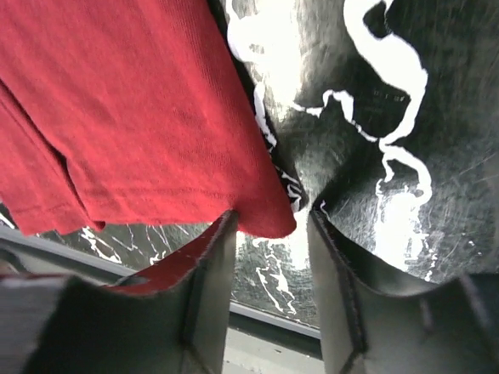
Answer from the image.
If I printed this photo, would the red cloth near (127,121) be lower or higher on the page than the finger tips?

higher

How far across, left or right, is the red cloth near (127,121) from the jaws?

left by 0.066 m

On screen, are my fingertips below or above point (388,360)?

above

